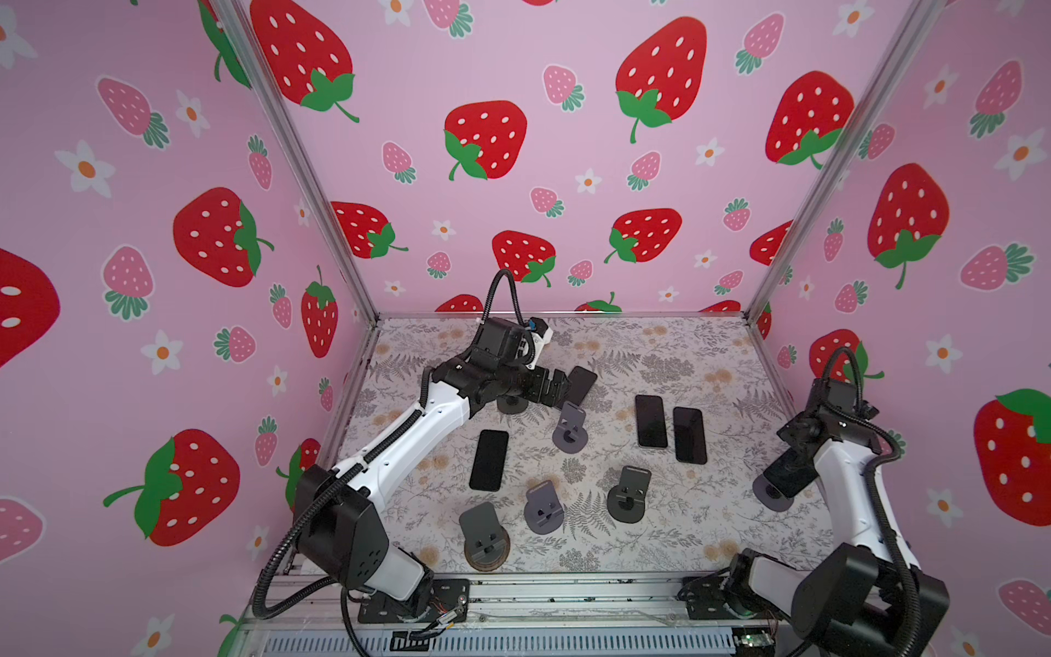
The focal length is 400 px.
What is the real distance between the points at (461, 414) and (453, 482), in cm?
42.0
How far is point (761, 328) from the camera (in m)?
1.25
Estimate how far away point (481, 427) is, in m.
0.99
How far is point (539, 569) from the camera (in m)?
0.79
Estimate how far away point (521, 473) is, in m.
0.92
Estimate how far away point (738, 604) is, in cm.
70.1
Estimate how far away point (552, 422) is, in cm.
100.4
